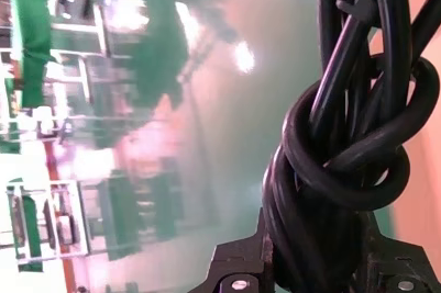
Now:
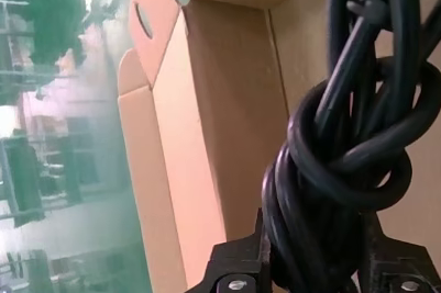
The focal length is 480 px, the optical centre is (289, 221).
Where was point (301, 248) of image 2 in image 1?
moved
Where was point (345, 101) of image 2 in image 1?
moved
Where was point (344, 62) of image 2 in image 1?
moved
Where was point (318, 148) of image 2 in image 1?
moved
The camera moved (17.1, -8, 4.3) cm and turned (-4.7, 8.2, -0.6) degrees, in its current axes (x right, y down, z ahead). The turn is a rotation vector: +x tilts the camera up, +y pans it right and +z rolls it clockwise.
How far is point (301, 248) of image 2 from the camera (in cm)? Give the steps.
In image 1: it moved, so can't triangulate
Estimated depth ≈ 14.0 cm
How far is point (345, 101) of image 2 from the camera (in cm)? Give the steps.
In image 1: it moved, so can't triangulate
Estimated depth ≈ 13.0 cm
